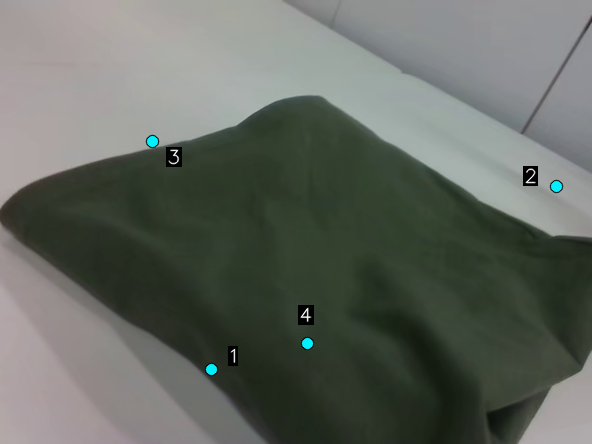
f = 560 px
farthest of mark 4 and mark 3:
mark 3
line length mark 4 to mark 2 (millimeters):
539
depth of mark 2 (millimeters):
665
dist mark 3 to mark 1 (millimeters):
213
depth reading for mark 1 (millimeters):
230
